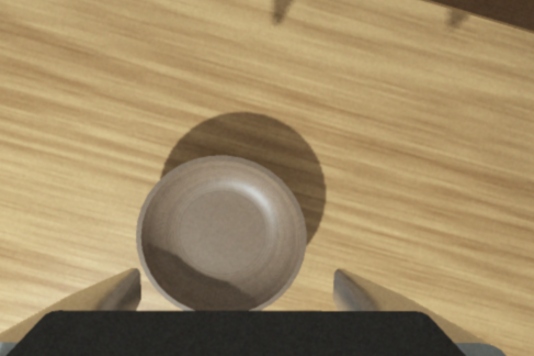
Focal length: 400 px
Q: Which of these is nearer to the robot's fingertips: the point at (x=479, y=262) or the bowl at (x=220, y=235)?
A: The bowl
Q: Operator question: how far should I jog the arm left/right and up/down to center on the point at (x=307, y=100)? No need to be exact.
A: 40mm right / 73mm up
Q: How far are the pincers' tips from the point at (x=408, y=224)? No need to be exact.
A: ~137mm
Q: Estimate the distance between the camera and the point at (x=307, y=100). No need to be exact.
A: ~231mm
